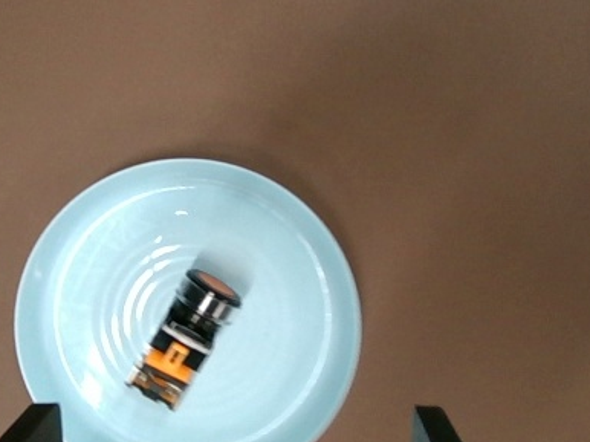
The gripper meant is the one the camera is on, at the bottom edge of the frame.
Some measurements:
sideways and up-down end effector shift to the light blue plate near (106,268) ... Left: 8.3 centimetres, up: 1.8 centimetres
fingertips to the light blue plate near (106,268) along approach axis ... 16.3 centimetres
